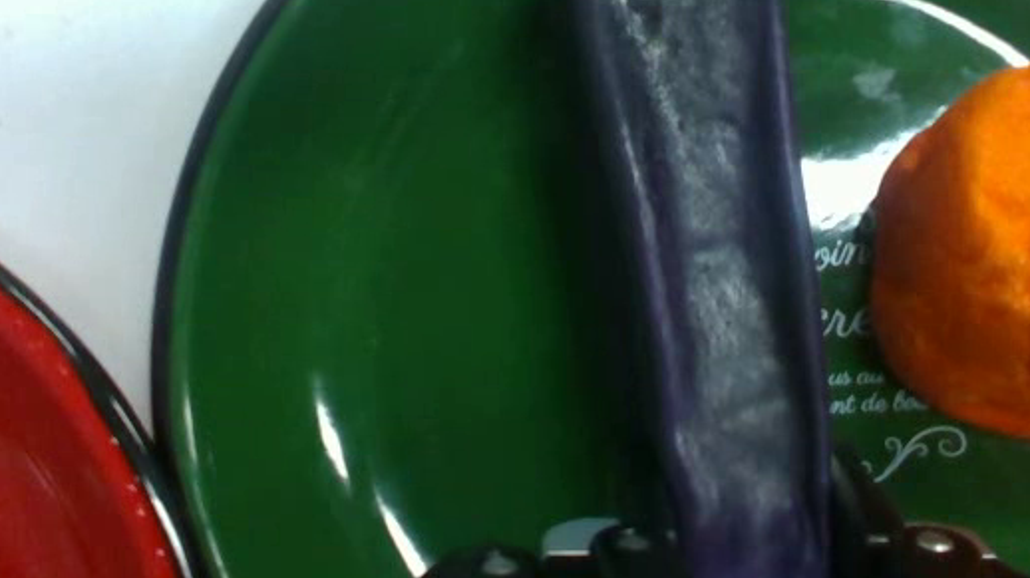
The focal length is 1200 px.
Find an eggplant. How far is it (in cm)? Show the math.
Pixel: (702, 211)
Edge pixels: (640, 286), (810, 254)
Apparent size = sqrt((810 - 640)^2 + (286 - 254)^2) = 173 px
Actual size ≈ 2.6 cm
Depth = focal length * actual size / apparent size = 1200 * 2.6 / 173 = 18.0 cm
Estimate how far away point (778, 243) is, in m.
0.177
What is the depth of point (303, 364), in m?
0.224
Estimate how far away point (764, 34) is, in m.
0.185
